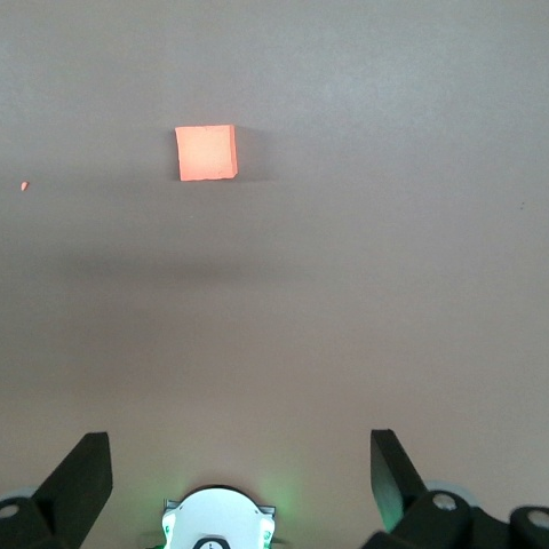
How far must I translate sideways so my jaws align with the orange block located at (207, 149)?
Measured left/right from the fingertips, the orange block located at (207, 149) sits 0.055 metres left.
Seen from my wrist camera, is the orange block located at (207, 149) above or below my line, and how far?
The up/down offset of the orange block located at (207, 149) from the tool axis, in the tool frame, is 0.161 metres up.
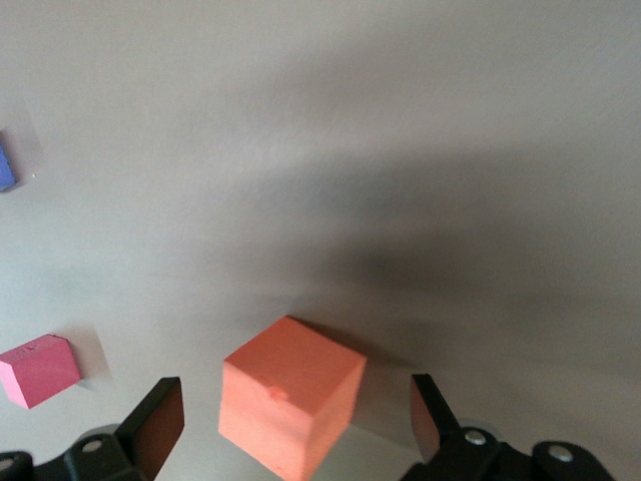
How far must I translate sideways so my jaws align with the block located at (38, 370)?
Measured left/right from the fingertips, the block located at (38, 370) sits 0.323 metres left.
